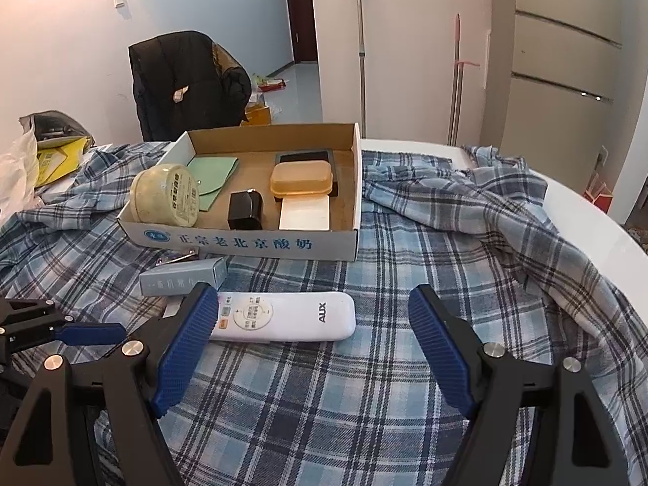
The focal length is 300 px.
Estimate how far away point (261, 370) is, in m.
0.183
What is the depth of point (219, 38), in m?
2.532
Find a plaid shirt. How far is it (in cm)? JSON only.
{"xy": [348, 428], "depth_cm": 14.7}
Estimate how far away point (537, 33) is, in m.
0.729
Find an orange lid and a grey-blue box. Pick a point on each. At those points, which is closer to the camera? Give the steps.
Orange lid: pixel (307, 176), depth ≈ 29.2 cm
Grey-blue box: pixel (176, 279), depth ≈ 20.7 cm
Depths: 20.7 < 29.2
Answer: grey-blue box
